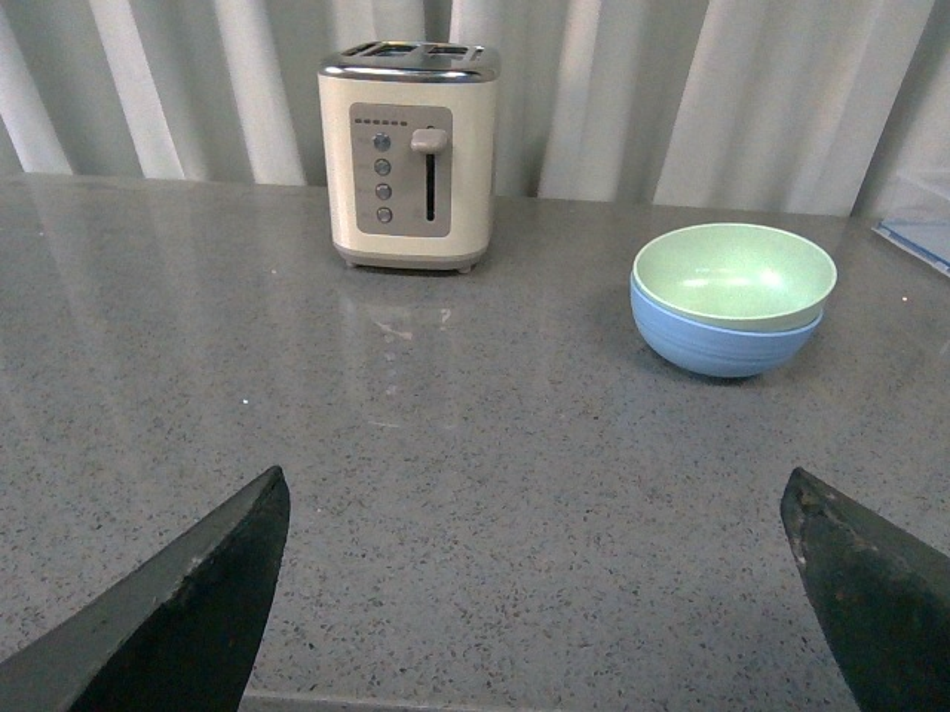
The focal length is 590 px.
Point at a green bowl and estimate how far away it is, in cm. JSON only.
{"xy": [731, 275], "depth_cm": 47.5}
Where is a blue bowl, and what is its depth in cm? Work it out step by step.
Location: (707, 349)
Endpoints: (633, 319), (797, 350)
Size in pixels = √((797 − 633)² + (350 − 319)²) = 167 px
True size ≈ 10.9 cm
Depth = focal length × true size ÷ size in pixels = 590 × 10.9 ÷ 167 = 38.5 cm
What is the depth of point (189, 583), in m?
0.07
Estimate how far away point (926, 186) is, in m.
0.62
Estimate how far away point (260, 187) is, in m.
0.79
